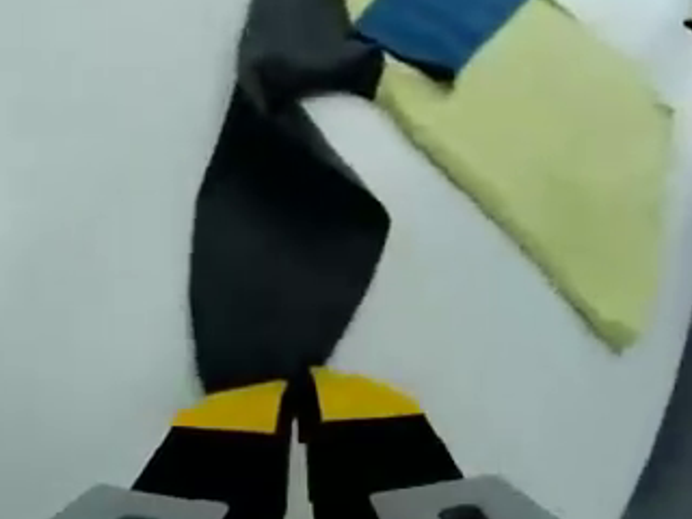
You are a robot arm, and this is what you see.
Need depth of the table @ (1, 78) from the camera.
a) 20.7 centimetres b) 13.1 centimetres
a
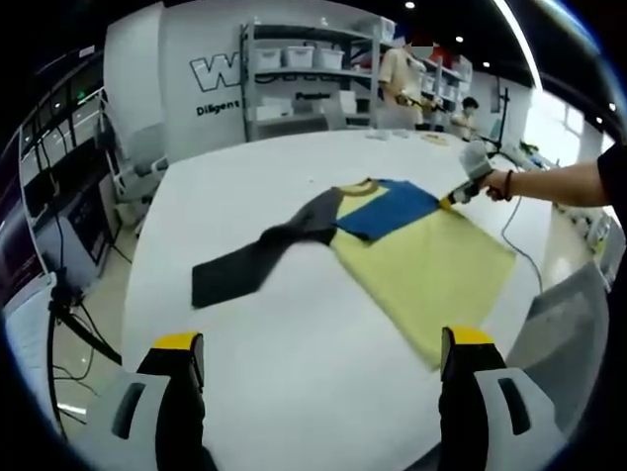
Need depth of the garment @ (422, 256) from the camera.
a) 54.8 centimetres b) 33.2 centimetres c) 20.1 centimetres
b
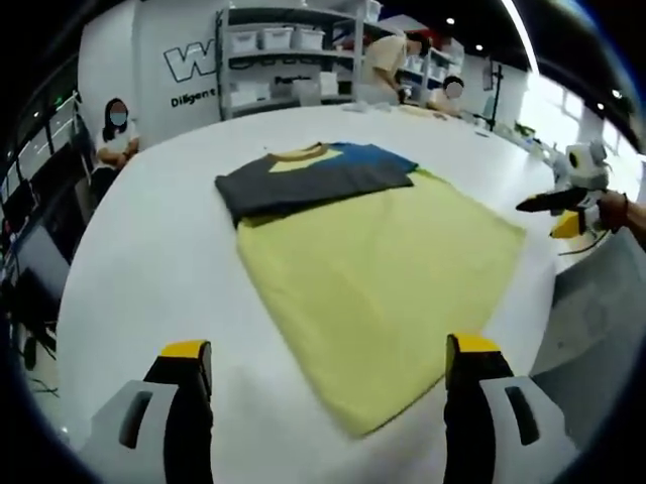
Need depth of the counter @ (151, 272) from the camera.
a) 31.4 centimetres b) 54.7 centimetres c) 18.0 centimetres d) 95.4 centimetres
c
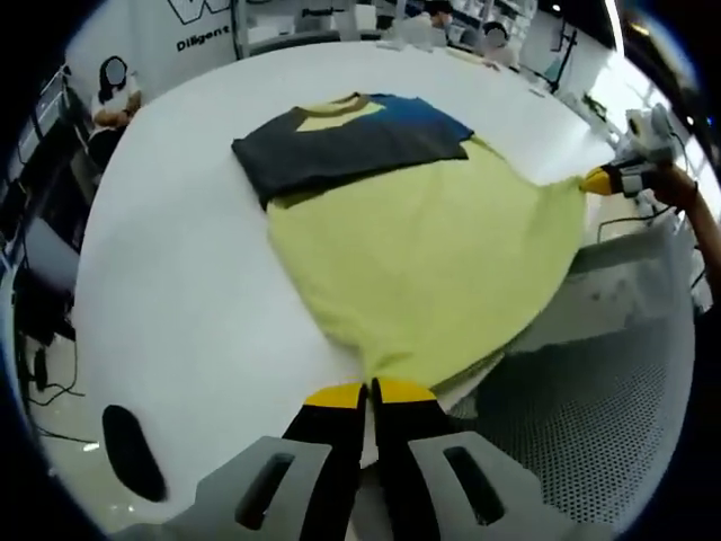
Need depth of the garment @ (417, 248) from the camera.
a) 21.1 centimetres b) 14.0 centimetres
a
